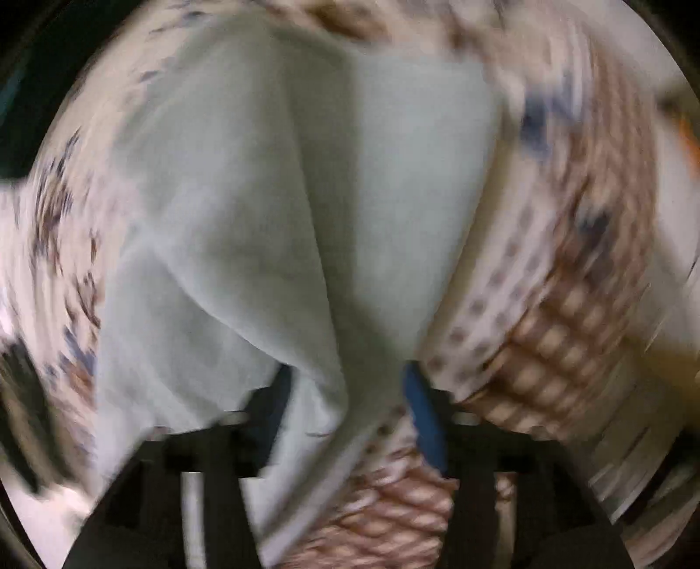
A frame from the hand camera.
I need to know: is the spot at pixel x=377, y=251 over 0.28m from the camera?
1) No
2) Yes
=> 1
